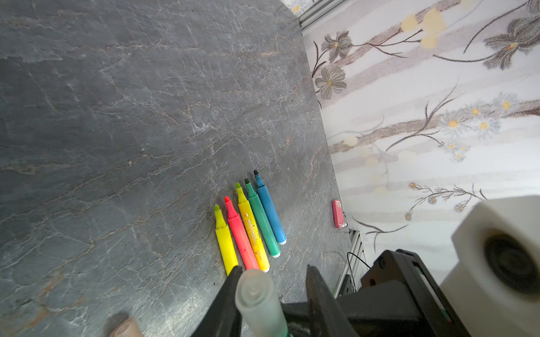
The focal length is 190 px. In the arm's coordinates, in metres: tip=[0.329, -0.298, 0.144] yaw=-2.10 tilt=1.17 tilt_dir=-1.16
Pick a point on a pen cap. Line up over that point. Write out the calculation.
Pen cap: pixel (256, 296)
Going straight down, the gripper lands at: (153, 263)
Error right in the picture: about -0.023 m, ignoring height (the point only appears right of the landing spot because of the viewpoint)
Error up in the picture: about -0.004 m
Picture right, in the arm's axes = (cos(yaw), sin(yaw)) = (cos(-2.10), sin(-2.10)) = (-0.505, -0.863)
Picture up, in the arm's axes = (-sin(yaw), cos(yaw)) = (0.863, -0.505)
Move = error right * picture right + error up * picture up = -0.023 * (-0.505, -0.863) + (-0.004) * (0.863, -0.505) = (0.008, 0.022) m
Goal = tip + move = (0.329, -0.298) + (0.008, 0.022) = (0.337, -0.276) m
Distance to move = sqrt(0.008^2 + 0.022^2) = 0.023 m
Lined up already (within 0.02 m)? 0.023 >= 0.02, so no
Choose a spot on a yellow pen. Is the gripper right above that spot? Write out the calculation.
Yellow pen: pixel (250, 225)
Going straight down, the gripper lands at: (153, 263)
Error right in the picture: about 0.105 m
Error up in the picture: about 0.036 m
Picture right, in the arm's axes = (cos(yaw), sin(yaw)) = (cos(-2.10), sin(-2.10)) = (-0.505, -0.863)
Picture up, in the arm's axes = (-sin(yaw), cos(yaw)) = (0.863, -0.505)
Move = error right * picture right + error up * picture up = 0.105 * (-0.505, -0.863) + 0.036 * (0.863, -0.505) = (-0.022, -0.109) m
Goal = tip + move = (0.329, -0.298) + (-0.022, -0.109) = (0.307, -0.407) m
Distance to move = sqrt((-0.022)^2 + (-0.109)^2) = 0.111 m
Lined up (within 0.02 m)? 0.111 >= 0.02, so no
